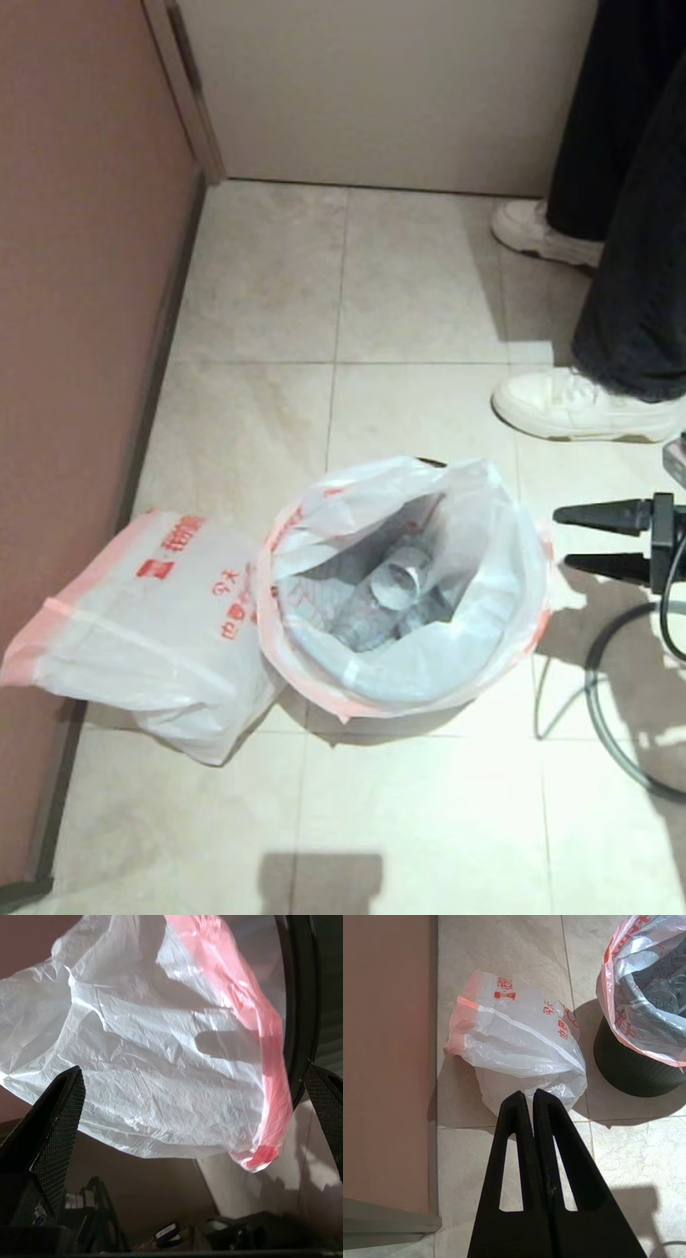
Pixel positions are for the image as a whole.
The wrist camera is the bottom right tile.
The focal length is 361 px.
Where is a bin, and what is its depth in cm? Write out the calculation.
Location: (635, 1069)
Edge pixels: (594, 1043), (675, 1087)
Size in pixels = √((675 - 594)² + (1087 - 1043)²) = 92 px
Physical size ≈ 17.4 cm
Distance = focal length × physical size / size in pixels = 361 × 17.4 / 92 = 68.3 cm
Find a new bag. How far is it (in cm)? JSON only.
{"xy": [520, 1037], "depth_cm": 48.7}
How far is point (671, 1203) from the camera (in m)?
0.664
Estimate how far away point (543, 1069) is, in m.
0.495
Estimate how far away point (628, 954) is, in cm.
50.4
